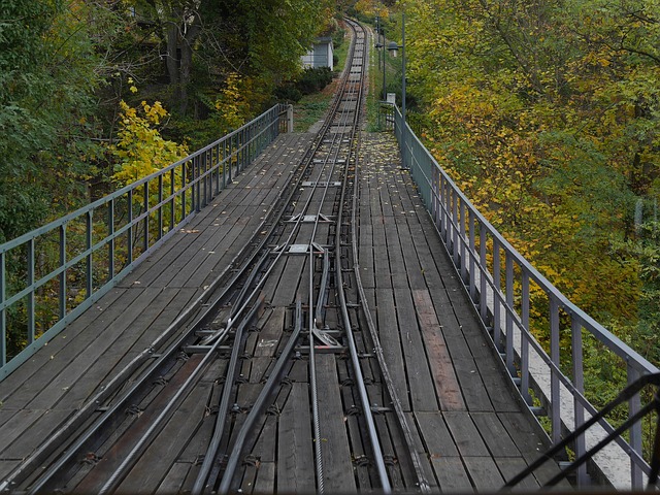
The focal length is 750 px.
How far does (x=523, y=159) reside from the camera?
22.3m

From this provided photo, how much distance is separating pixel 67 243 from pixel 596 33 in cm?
1428

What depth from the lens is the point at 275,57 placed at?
32.0 metres

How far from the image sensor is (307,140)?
30.3 m

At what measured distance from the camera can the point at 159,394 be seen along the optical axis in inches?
261

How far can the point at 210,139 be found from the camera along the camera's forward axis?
3034 cm

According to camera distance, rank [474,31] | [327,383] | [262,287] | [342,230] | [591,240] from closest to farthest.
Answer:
[327,383] < [262,287] < [342,230] < [591,240] < [474,31]

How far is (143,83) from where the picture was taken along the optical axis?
29078 mm

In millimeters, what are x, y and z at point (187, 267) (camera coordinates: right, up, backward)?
(-2138, -301, -11164)

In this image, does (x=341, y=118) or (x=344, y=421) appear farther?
(x=341, y=118)

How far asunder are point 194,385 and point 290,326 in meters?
1.97

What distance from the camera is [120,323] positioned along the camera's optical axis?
8.53m

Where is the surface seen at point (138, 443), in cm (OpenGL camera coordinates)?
(-140, -144, -546)

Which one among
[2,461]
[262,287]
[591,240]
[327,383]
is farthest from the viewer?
[591,240]

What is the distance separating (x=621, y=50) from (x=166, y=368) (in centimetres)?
1512

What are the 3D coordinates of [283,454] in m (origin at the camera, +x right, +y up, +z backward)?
(-0.34, -1.50, -5.40)

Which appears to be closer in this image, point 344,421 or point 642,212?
point 344,421

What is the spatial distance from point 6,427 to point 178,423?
1.33m

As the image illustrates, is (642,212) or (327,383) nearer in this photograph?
(327,383)

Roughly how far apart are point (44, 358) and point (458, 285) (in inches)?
208

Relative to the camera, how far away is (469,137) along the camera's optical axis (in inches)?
910

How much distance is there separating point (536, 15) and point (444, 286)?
1625 cm

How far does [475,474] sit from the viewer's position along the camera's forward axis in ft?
16.7
